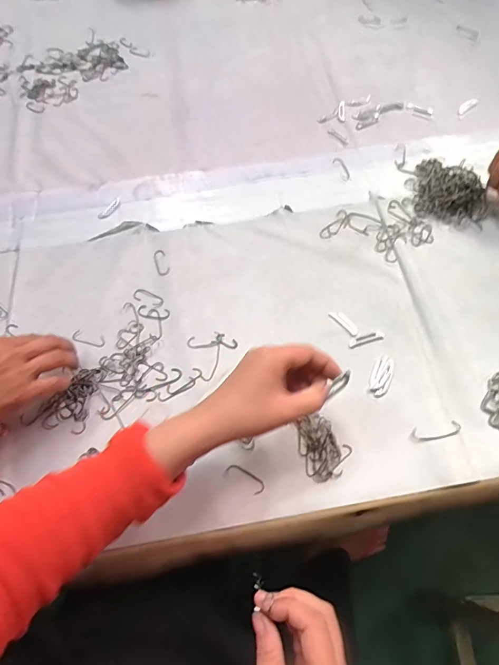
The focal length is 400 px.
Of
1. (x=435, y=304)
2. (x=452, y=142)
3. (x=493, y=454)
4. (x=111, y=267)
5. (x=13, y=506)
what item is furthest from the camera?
(x=452, y=142)

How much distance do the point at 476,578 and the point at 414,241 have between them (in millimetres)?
917

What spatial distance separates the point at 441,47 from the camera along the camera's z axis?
711 millimetres

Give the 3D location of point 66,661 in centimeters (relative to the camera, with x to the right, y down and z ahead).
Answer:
(-16.7, 29.9, 36.8)

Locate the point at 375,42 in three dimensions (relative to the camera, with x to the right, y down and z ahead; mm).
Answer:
(227, -522, 727)

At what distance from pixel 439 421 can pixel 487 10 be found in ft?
2.580

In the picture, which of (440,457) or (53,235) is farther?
(53,235)

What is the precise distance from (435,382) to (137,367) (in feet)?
1.112

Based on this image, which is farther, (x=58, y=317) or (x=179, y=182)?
(x=179, y=182)

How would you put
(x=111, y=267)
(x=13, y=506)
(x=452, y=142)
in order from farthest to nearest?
(x=452, y=142)
(x=111, y=267)
(x=13, y=506)

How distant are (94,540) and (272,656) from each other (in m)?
0.154

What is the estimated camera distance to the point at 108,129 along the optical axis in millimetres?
645

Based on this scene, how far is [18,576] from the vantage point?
275 mm

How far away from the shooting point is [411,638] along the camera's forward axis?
96.7 centimetres

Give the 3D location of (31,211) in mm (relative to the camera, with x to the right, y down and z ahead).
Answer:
(-319, -177, 591)

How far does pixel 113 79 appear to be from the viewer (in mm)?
732

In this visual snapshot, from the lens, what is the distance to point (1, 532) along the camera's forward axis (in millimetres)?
292

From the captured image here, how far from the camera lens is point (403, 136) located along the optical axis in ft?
2.025

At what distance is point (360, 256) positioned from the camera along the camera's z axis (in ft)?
1.726

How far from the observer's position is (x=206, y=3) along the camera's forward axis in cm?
82.4

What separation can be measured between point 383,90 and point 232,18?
1.171 ft

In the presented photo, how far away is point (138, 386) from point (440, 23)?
83.1cm

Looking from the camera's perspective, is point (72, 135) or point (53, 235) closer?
point (53, 235)
